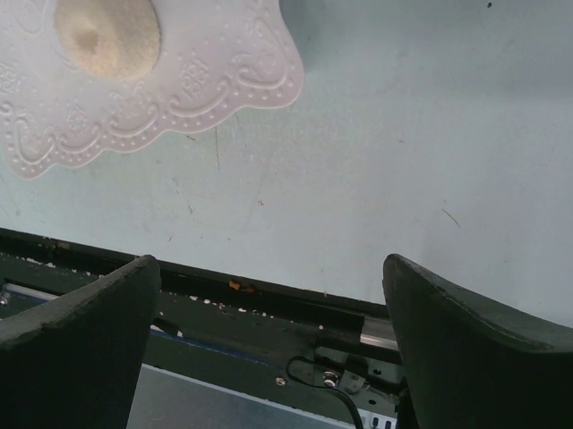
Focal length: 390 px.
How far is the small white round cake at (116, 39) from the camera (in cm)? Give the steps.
Physical span ≈ 5.4 cm
Endpoints: (60, 39), (159, 39)
Span in pixels = 159 - 60 = 99 px
Depth = focal length × physical span / span in pixels = 390 × 5.4 / 99 = 21.3 cm
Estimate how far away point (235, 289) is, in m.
0.329
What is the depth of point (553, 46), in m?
0.168
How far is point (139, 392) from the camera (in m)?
0.467
